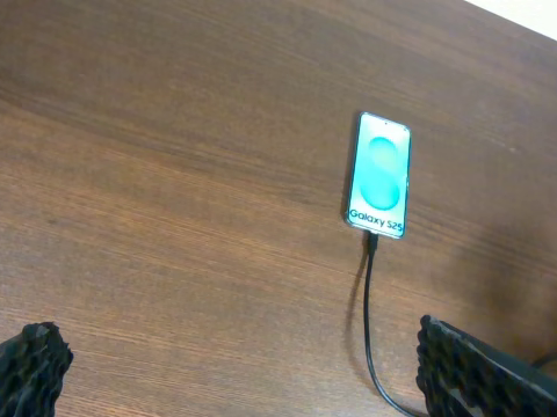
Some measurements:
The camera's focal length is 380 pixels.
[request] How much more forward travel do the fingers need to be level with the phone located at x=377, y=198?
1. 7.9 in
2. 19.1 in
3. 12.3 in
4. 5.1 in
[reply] 3. 12.3 in
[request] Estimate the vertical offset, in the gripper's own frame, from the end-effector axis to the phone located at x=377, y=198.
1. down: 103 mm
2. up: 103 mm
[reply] 1. down: 103 mm
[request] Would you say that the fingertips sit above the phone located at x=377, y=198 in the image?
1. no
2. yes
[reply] 1. no
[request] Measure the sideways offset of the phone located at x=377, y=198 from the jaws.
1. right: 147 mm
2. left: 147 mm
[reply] 1. right: 147 mm
